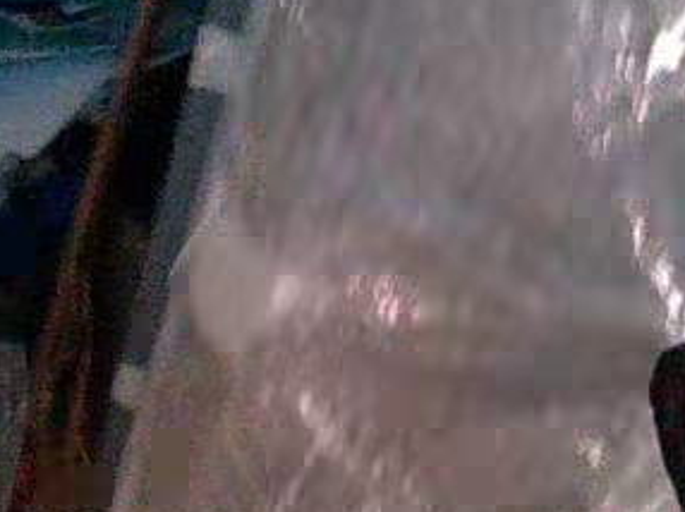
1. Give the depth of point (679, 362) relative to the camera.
It's about 0.099 m away.
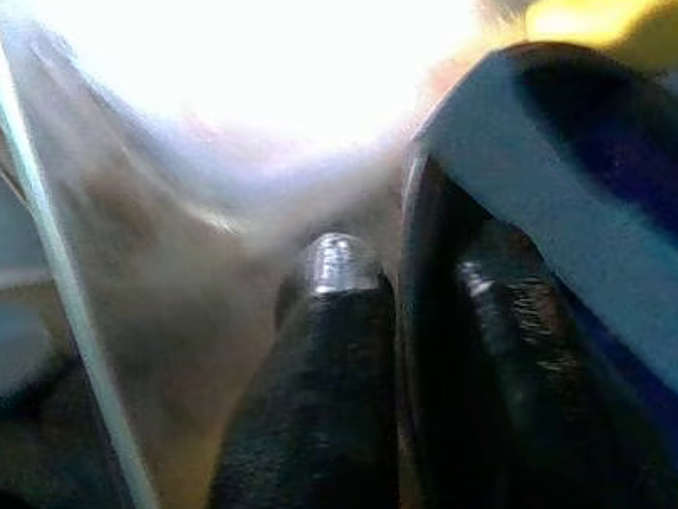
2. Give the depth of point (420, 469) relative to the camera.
It's about 0.075 m away.
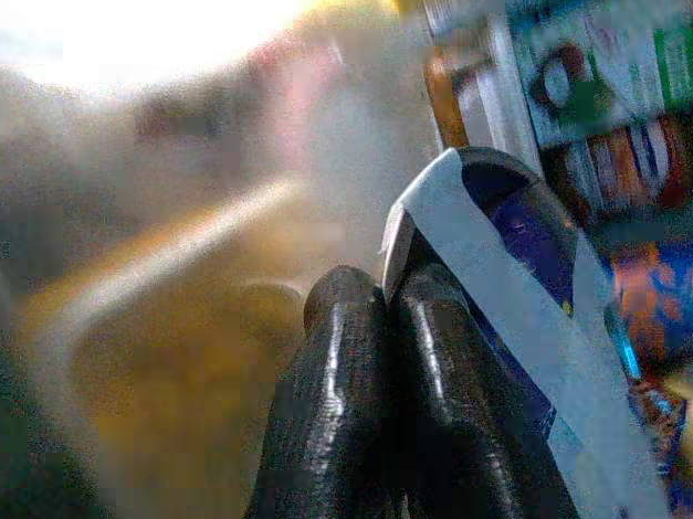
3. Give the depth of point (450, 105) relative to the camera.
It's about 0.219 m away.
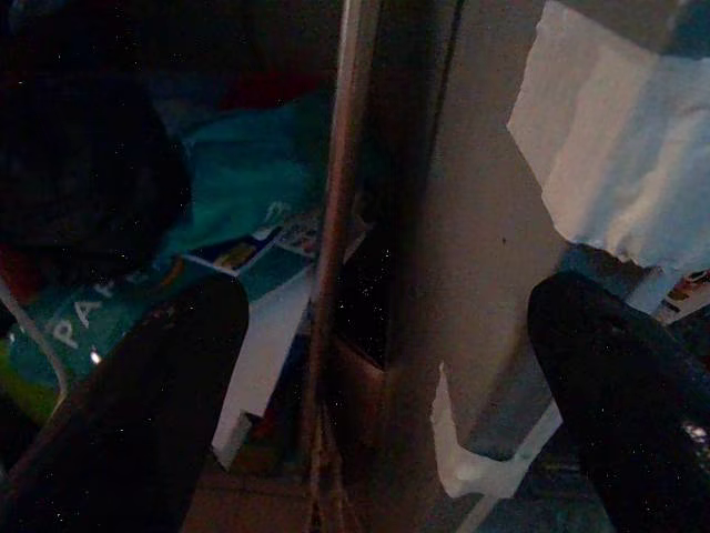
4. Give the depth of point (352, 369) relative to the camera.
It's about 0.617 m away.
